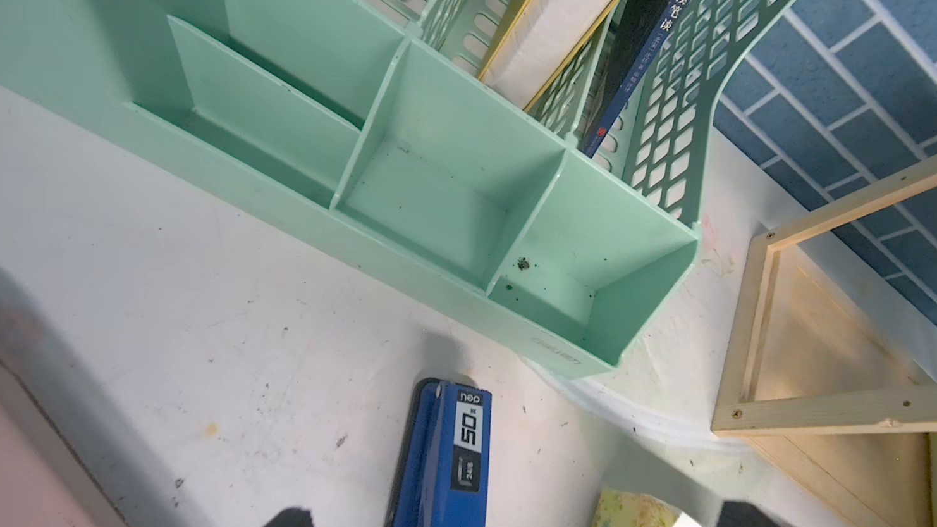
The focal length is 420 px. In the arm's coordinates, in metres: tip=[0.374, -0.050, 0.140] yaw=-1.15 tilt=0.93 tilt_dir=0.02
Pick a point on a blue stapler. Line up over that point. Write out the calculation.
Blue stapler: at (440, 493)
Spot straight below the gripper: (389, 477)
Gap right in the picture ≈ 0.013 m
Gap up in the picture ≈ -0.003 m
Picture right, in the arm's axes = (cos(yaw), sin(yaw)) = (cos(-1.15), sin(-1.15)) = (0.408, -0.913)
Picture up, in the arm's axes = (-sin(yaw), cos(yaw)) = (0.913, 0.408)
Move = gap right × picture right + gap up × picture up = 0.013 × (0.408, -0.913) + (-0.003) × (0.913, 0.408) = (0.003, -0.013) m
Target = tip + move = (0.374, -0.050) + (0.003, -0.013) = (0.377, -0.063) m
Distance to move = √(0.003² + (-0.013)²) = 0.013 m
Already lined up (within 0.02 m)? 0.013 < 0.02, so yes
